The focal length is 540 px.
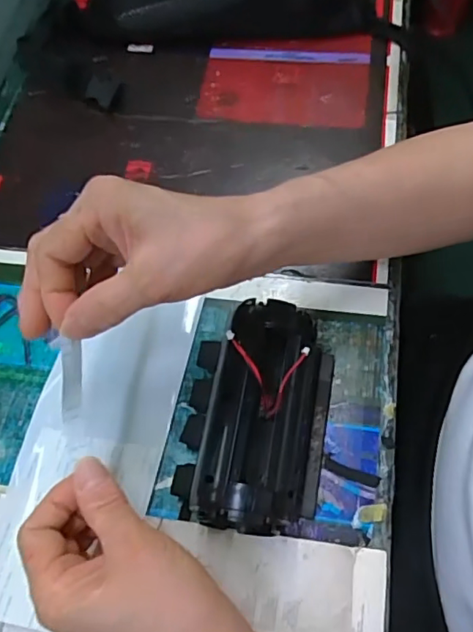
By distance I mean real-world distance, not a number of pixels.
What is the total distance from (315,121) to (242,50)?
0.407 feet

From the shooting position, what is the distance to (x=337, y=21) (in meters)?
0.524

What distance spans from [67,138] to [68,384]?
30.9cm

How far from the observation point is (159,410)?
15.99 inches

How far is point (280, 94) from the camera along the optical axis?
511 mm

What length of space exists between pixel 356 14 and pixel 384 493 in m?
0.448

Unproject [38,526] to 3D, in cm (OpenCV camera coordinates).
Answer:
(-10.7, 11.4, 30.3)

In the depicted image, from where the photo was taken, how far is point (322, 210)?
0.306 metres

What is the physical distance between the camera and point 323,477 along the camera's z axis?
1.210 feet

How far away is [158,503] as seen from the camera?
37.6 centimetres

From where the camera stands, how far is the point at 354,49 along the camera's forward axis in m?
0.518

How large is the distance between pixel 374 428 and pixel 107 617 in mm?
205

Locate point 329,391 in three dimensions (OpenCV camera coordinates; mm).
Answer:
(67, 54, 382)

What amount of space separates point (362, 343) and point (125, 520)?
0.209 m

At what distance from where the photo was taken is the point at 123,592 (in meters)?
0.262

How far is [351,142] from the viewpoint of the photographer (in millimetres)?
477

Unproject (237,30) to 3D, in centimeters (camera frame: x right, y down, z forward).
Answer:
(0.2, -29.0, 54.0)

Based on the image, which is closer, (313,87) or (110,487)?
(110,487)

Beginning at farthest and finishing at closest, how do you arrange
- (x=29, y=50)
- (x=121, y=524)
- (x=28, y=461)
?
1. (x=29, y=50)
2. (x=28, y=461)
3. (x=121, y=524)

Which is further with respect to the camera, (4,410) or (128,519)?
(4,410)

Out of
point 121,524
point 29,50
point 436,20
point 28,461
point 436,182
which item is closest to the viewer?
point 121,524

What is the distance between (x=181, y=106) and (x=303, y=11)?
154 mm

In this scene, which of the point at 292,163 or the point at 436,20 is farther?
the point at 436,20
